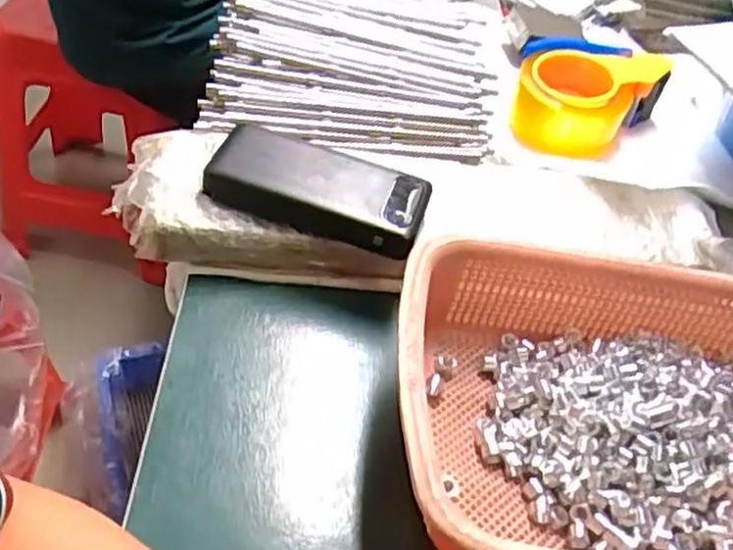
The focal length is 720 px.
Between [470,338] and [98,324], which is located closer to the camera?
[470,338]

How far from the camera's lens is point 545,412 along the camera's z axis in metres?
0.457

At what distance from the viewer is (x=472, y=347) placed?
1.636 ft

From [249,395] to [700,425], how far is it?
0.906ft

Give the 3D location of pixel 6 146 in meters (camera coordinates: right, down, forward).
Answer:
(-0.670, -0.239, 1.289)

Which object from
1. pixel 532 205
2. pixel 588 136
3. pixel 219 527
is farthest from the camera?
pixel 588 136

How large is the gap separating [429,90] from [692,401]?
32.1 centimetres

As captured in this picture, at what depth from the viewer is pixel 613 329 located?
1.695 ft

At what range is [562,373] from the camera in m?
0.480

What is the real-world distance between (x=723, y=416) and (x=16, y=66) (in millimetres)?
1148

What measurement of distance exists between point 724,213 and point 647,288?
0.604 feet

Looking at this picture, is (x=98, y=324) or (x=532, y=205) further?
(x=98, y=324)

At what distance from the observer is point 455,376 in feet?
1.575

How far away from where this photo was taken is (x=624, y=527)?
414mm

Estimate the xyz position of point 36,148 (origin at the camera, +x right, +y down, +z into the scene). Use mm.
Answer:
(-718, -275, 1515)

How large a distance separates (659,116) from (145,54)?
69.5 centimetres

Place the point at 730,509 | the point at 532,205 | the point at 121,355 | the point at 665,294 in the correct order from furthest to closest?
1. the point at 121,355
2. the point at 532,205
3. the point at 665,294
4. the point at 730,509

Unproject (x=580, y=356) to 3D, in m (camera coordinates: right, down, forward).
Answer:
(0.142, 0.055, 0.494)

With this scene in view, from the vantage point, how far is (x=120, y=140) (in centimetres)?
156.0

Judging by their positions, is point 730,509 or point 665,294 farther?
point 665,294

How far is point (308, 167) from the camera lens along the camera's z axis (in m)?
0.513

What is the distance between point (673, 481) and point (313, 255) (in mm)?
266

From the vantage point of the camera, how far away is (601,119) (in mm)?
663
